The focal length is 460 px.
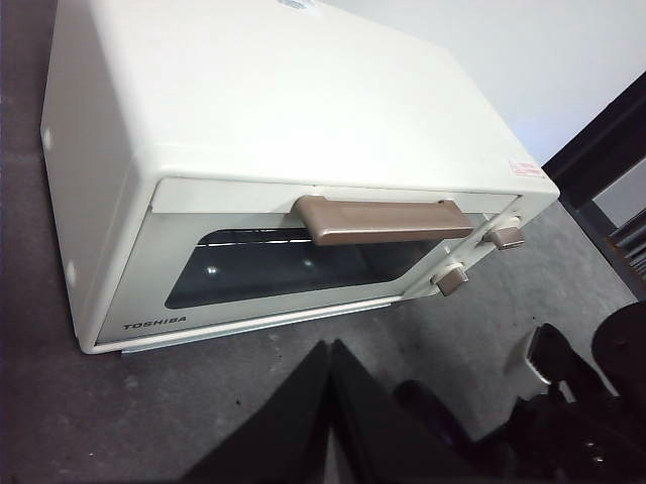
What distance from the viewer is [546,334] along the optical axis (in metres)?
0.317

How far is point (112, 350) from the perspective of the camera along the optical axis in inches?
12.19

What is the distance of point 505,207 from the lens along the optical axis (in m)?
0.379

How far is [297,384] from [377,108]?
0.258 metres

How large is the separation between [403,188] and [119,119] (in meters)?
0.158

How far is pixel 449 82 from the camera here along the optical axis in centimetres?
42.7

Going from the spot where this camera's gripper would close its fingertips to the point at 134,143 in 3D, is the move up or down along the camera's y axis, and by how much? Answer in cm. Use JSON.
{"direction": "up", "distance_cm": 7.3}

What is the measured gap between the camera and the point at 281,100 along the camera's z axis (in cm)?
26.2

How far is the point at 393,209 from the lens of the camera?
278 millimetres

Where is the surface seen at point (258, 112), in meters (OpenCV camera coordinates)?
(-0.038, -0.069, 0.244)

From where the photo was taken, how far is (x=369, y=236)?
0.844 ft

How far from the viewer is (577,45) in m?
0.931

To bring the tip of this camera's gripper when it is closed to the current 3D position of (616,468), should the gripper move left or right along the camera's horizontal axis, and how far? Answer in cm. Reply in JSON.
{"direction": "right", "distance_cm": 14.3}

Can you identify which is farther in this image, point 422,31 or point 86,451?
point 422,31

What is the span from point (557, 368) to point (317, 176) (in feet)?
0.650

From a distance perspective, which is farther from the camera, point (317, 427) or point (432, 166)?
point (432, 166)

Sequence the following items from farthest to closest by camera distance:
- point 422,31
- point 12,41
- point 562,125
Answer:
point 562,125 > point 422,31 > point 12,41

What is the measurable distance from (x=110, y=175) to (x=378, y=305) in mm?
305

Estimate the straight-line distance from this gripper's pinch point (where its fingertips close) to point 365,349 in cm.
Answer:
35.0

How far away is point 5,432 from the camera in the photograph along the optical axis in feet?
0.901

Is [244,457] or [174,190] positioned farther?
[174,190]

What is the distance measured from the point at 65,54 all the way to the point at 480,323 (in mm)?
518

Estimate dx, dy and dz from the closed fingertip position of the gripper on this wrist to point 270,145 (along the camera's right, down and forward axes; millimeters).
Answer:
(-32, -79, 109)

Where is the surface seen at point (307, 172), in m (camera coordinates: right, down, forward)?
(-0.012, -0.036, 0.235)

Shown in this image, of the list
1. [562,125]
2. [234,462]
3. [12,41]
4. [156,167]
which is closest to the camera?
[234,462]

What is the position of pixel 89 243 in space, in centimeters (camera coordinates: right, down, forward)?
(-13.9, 0.1, 26.6)

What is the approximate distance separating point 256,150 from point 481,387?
0.412m
